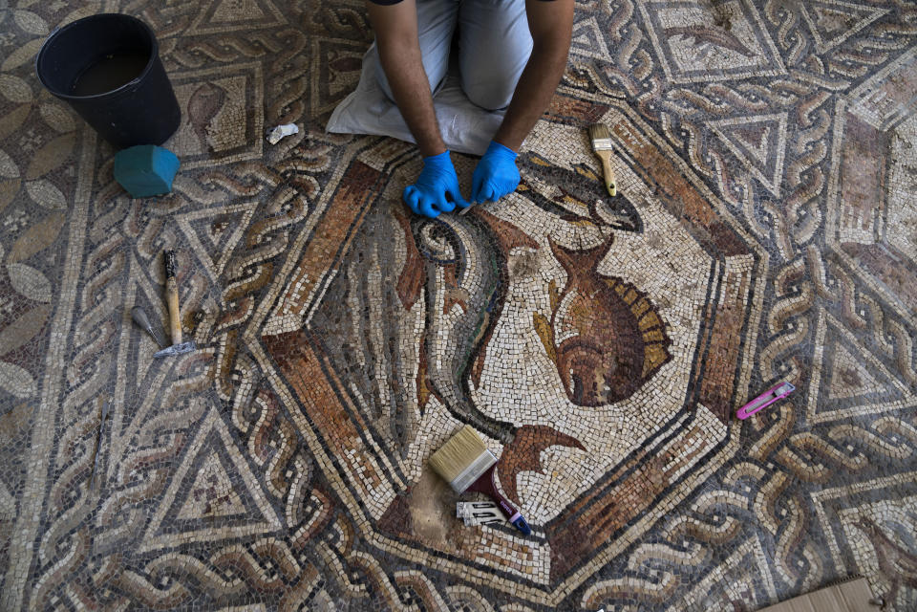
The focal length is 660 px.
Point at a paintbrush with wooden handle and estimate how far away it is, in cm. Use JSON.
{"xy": [604, 153], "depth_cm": 156.3}
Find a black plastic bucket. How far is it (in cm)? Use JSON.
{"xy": [112, 78], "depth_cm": 154.6}
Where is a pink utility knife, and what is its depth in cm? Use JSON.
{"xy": [765, 400], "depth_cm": 131.2}
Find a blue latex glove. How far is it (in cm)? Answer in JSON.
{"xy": [435, 187], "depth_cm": 145.9}
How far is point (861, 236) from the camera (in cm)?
149.3
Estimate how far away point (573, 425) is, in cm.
130.6
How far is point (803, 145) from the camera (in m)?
1.61
